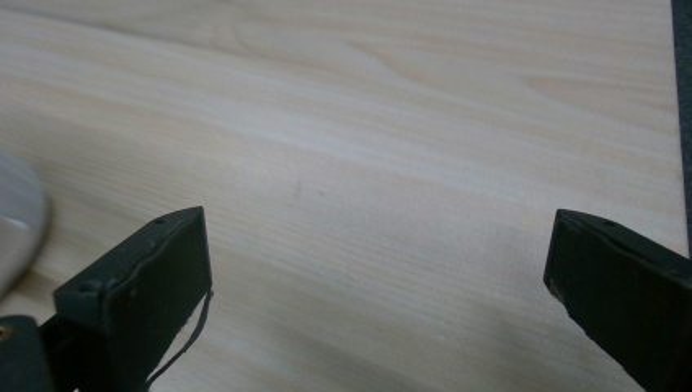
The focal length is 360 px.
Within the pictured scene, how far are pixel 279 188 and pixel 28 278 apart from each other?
10.1cm

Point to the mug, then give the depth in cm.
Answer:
[18,221], 14.2 cm

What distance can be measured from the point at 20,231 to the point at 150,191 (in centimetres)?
5.0

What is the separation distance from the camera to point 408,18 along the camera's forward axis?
187 mm

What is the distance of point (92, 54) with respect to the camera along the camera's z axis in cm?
20.2

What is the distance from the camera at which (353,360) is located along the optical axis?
0.110 metres

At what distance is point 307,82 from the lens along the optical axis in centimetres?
17.1

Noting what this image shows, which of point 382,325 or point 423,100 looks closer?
point 382,325

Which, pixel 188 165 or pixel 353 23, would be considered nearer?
pixel 188 165

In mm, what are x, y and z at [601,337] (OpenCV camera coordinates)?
(53, 29, 73)

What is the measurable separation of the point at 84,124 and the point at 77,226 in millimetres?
58

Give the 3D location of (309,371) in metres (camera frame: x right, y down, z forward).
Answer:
(-0.011, 0.055, 0.110)

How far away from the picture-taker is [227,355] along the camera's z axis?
11.5 centimetres

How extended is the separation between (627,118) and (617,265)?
0.351 ft

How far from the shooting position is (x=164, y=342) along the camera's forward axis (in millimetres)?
69

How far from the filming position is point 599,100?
148mm

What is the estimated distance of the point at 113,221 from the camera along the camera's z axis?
14.4 centimetres

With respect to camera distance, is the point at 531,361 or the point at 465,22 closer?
the point at 531,361
